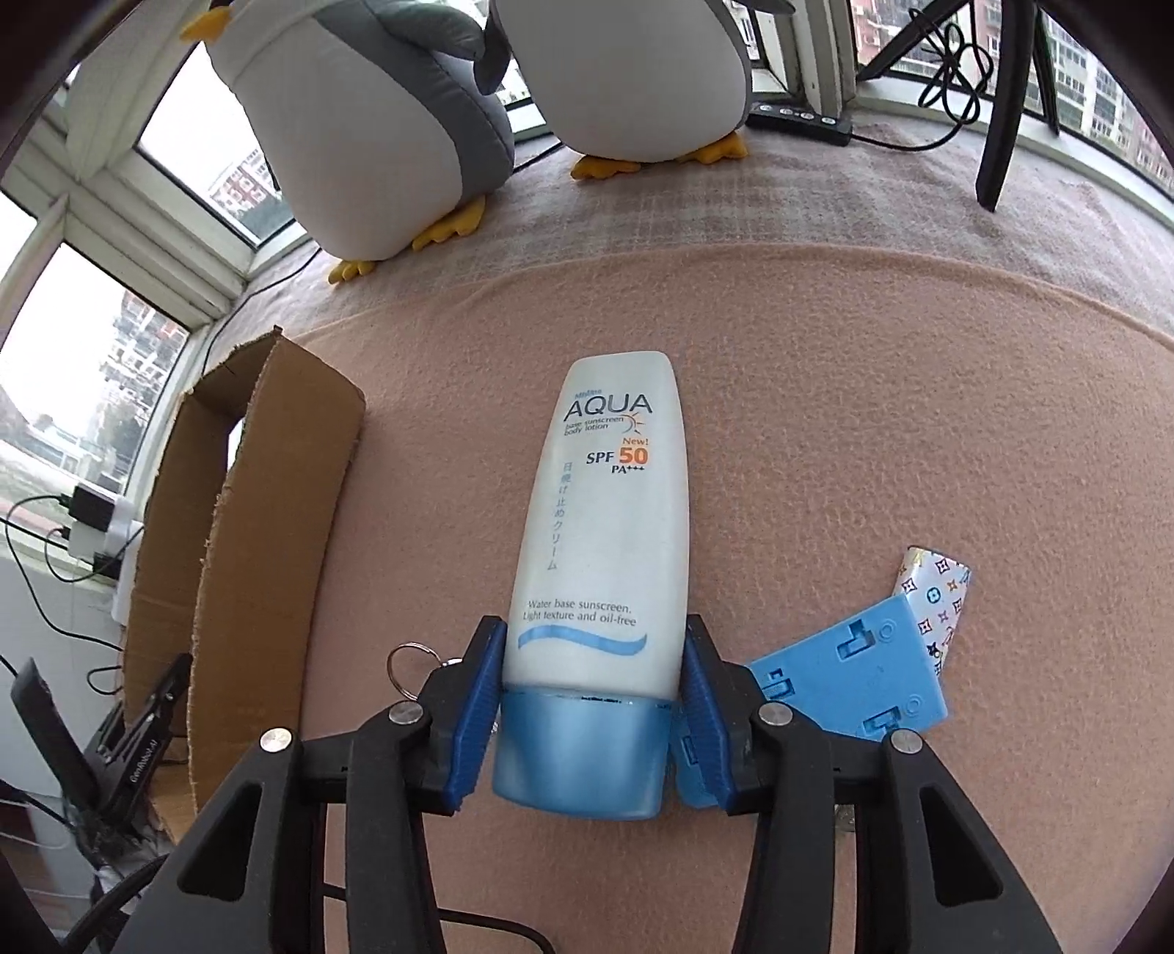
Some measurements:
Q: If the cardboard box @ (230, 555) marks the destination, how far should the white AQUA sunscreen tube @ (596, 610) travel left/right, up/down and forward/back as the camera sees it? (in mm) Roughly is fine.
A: 142 mm to the left / 4 mm up / 39 mm forward
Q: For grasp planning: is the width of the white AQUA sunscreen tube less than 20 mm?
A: no
